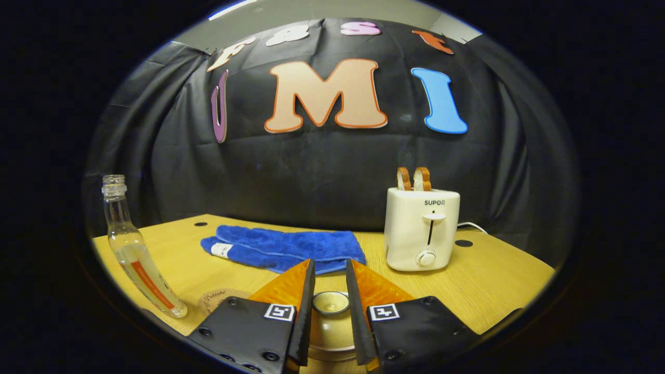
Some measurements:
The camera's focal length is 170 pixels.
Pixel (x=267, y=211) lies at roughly 55.0 cm from the camera.
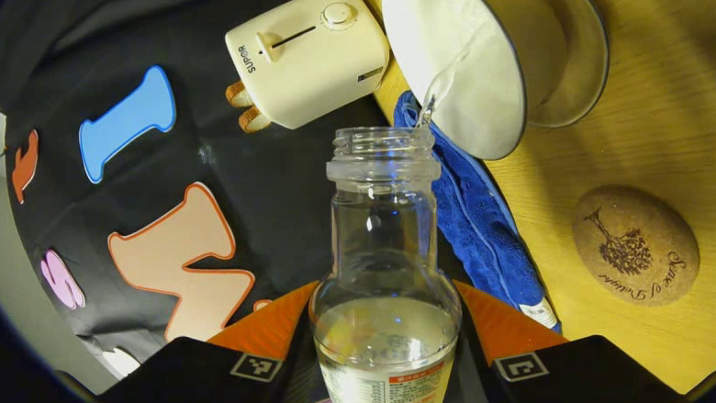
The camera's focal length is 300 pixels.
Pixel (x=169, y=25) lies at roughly 36.5 cm from the camera.
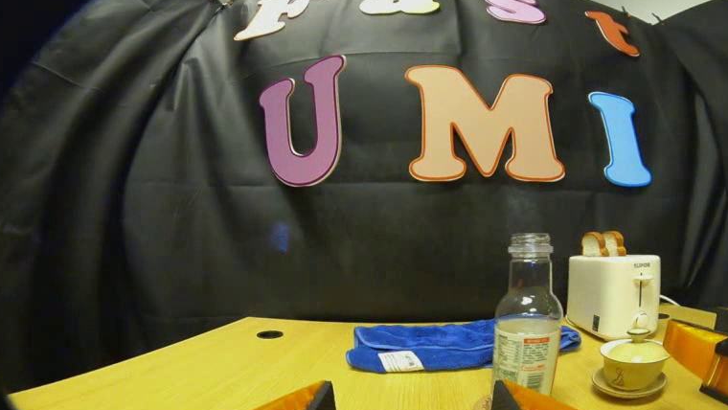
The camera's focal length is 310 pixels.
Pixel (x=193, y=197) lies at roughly 71.2 cm from the camera.
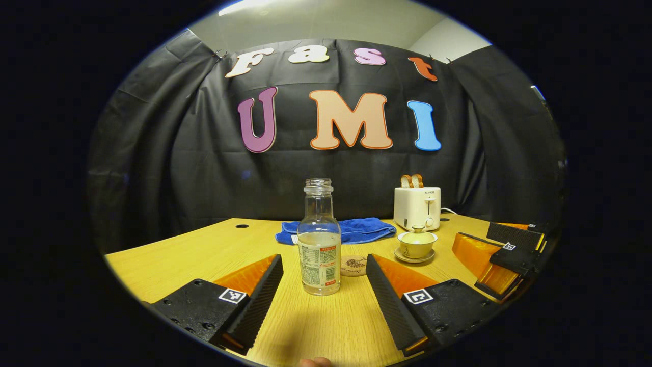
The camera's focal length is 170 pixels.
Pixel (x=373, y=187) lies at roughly 68.2 cm from the camera.
